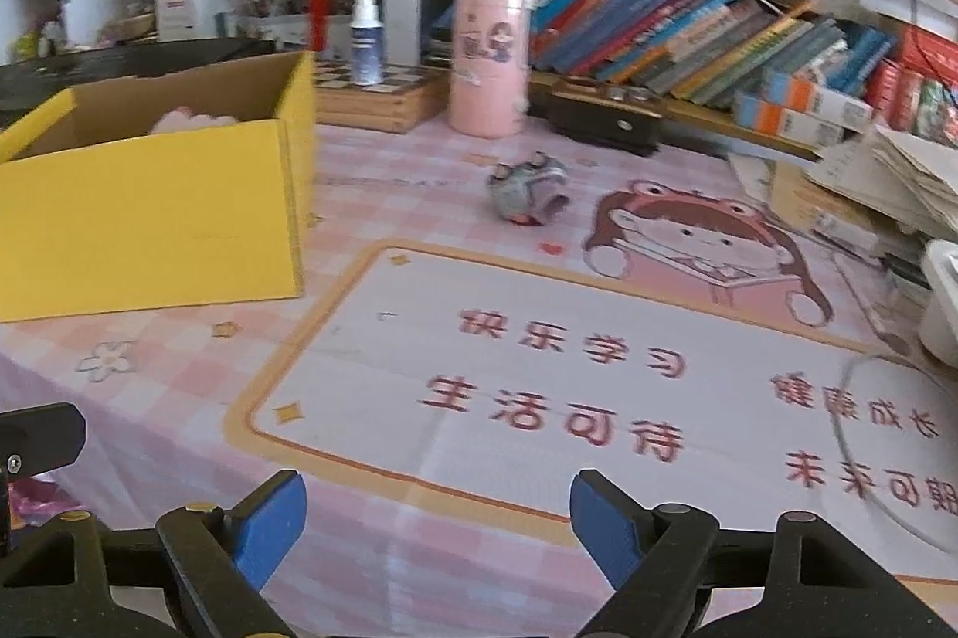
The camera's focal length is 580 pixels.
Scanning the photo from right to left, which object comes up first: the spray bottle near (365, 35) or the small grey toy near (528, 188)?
The small grey toy.
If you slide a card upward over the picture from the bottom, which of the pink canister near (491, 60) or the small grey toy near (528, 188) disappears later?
The pink canister.
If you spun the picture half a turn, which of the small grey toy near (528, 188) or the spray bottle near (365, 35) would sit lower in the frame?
The spray bottle.
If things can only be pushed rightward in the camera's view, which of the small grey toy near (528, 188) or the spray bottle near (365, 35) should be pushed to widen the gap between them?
The small grey toy.
